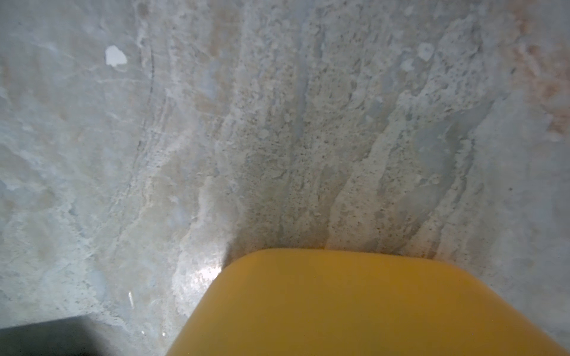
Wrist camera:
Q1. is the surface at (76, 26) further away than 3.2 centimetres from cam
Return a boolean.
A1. true

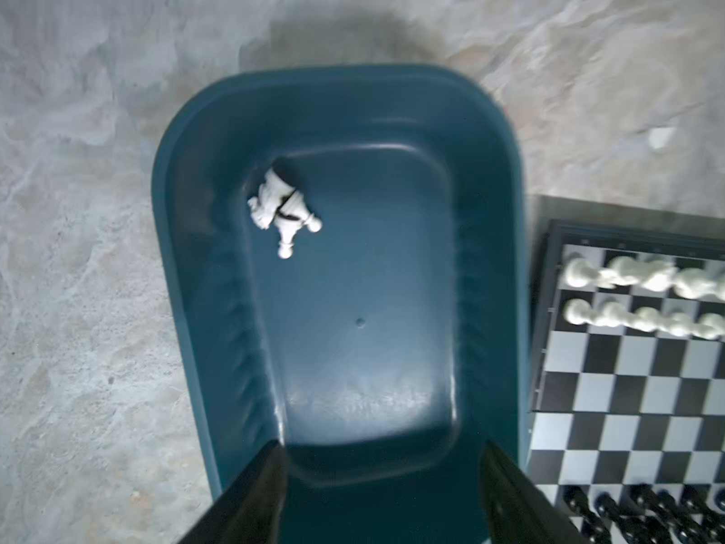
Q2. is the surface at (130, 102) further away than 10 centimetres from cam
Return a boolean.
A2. true

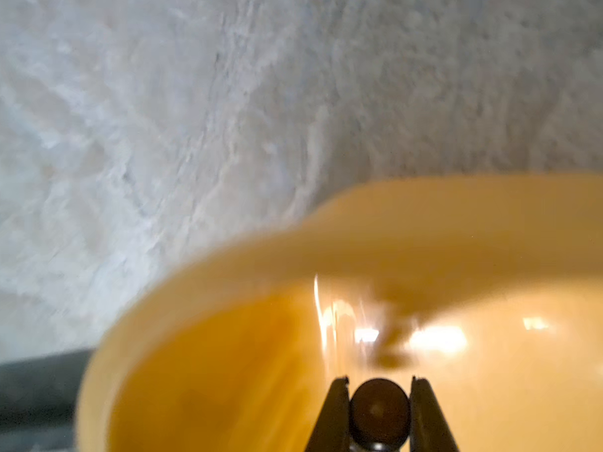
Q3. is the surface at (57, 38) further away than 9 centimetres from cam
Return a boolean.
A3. true

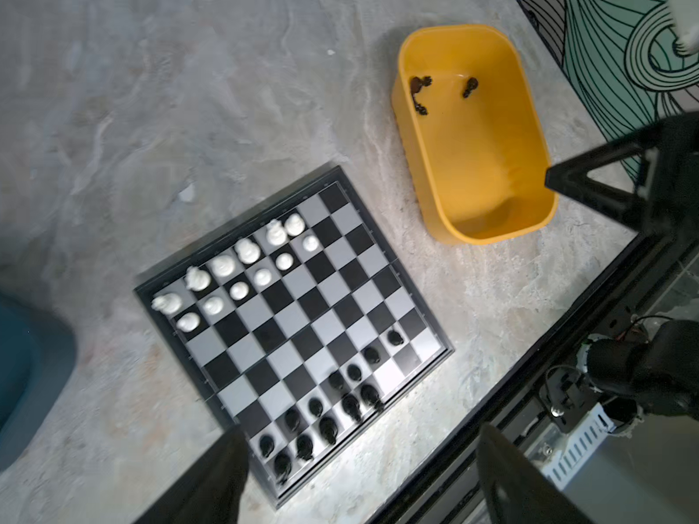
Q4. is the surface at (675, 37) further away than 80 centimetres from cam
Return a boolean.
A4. false

